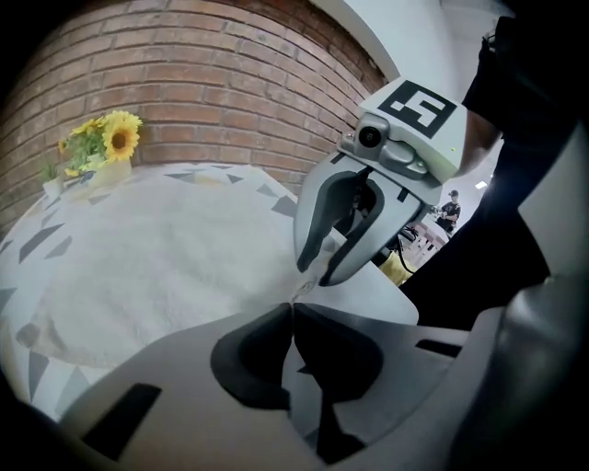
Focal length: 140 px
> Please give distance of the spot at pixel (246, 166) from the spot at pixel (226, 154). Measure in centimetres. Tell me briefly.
Approximately 8.0 cm.
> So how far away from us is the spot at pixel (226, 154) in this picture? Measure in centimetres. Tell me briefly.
About 40.0 cm from the camera.
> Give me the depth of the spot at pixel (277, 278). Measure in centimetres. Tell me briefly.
The spot at pixel (277, 278) sits about 14.0 cm away.
